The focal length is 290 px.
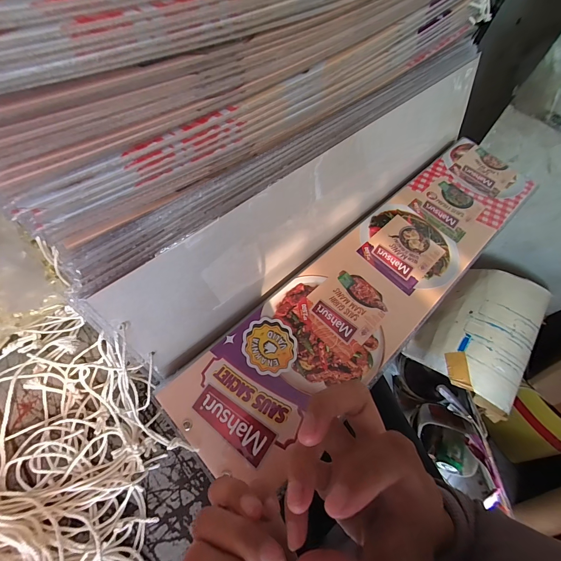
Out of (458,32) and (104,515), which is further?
(458,32)

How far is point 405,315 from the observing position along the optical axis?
1.046ft

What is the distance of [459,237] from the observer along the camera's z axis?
1.215 feet

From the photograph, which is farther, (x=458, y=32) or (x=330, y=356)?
(x=458, y=32)

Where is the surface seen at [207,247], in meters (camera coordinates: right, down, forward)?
(-0.059, -0.027, 0.240)

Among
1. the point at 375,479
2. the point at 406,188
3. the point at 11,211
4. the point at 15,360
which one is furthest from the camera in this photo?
the point at 406,188

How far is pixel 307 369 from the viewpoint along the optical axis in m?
0.281

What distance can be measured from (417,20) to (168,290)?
0.384 m

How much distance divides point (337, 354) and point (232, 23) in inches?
10.51

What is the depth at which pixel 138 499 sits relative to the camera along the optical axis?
245 millimetres

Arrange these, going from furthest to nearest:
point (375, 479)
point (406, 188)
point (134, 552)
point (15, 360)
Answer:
point (406, 188) > point (15, 360) > point (134, 552) > point (375, 479)

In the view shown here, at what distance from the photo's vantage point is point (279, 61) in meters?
0.234

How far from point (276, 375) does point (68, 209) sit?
208 mm

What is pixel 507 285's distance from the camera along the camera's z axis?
77.2 centimetres

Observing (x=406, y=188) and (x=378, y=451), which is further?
(x=406, y=188)

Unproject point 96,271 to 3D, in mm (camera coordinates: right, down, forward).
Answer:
(-131, -7, 210)

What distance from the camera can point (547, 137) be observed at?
0.628m

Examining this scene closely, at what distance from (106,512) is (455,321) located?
828 millimetres

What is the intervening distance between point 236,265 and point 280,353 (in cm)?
9.5

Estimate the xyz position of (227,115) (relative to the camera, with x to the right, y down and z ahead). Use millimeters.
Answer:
(-43, -131, 234)

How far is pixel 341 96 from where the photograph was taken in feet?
1.010

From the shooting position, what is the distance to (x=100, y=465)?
252 millimetres

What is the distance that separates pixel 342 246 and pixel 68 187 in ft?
0.862
